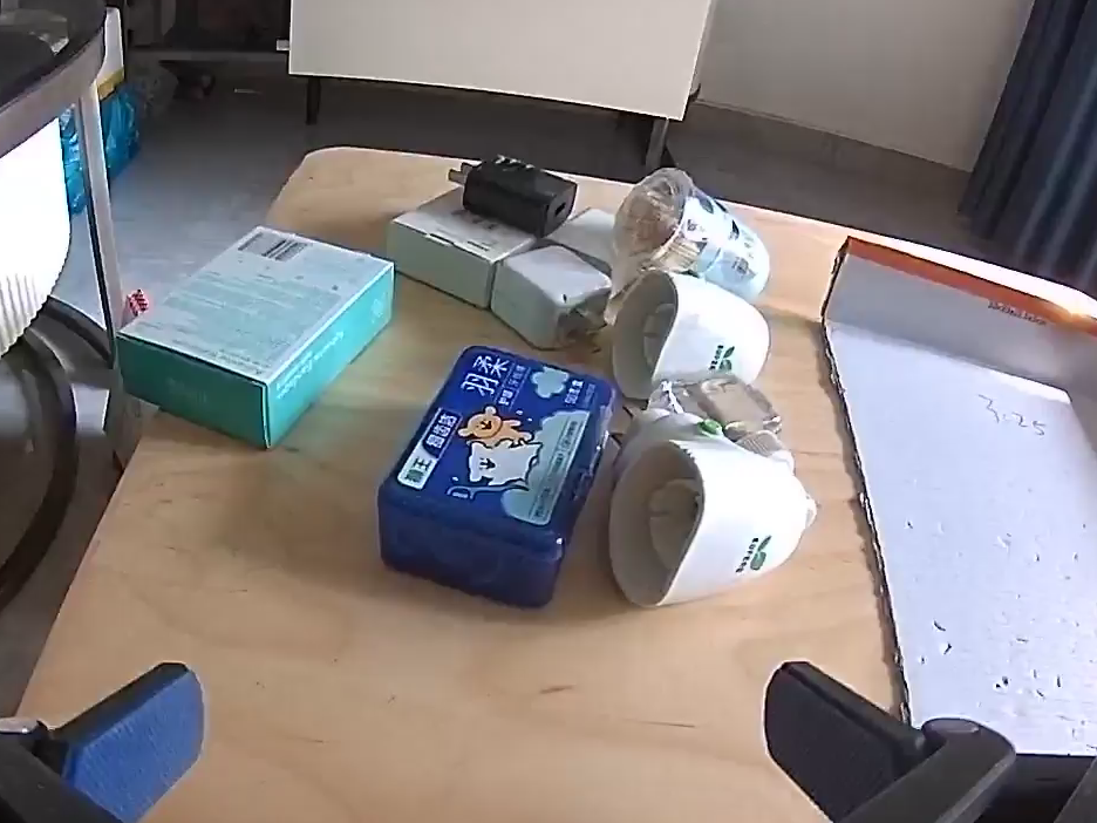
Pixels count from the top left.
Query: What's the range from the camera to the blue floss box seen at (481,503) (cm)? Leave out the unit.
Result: 25.9
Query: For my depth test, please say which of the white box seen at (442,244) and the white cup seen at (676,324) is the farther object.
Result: white box
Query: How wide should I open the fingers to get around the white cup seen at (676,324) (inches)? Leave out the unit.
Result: 1.6
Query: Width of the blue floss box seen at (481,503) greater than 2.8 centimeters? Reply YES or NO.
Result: YES
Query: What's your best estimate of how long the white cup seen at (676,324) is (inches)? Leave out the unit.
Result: 2.5
